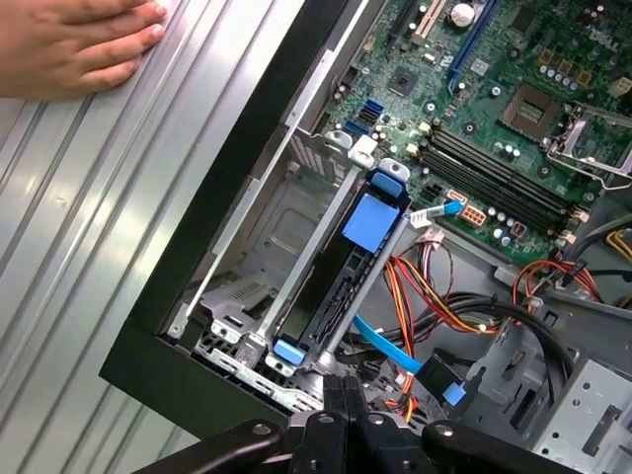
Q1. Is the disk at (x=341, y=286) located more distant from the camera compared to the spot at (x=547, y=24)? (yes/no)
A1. no

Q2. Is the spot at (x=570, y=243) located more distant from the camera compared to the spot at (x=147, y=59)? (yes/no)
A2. no

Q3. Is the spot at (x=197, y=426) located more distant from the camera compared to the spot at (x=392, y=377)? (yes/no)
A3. no

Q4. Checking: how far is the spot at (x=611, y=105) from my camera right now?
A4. 33.4 centimetres

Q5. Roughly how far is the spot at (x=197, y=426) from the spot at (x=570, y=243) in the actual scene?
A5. 31.4 centimetres

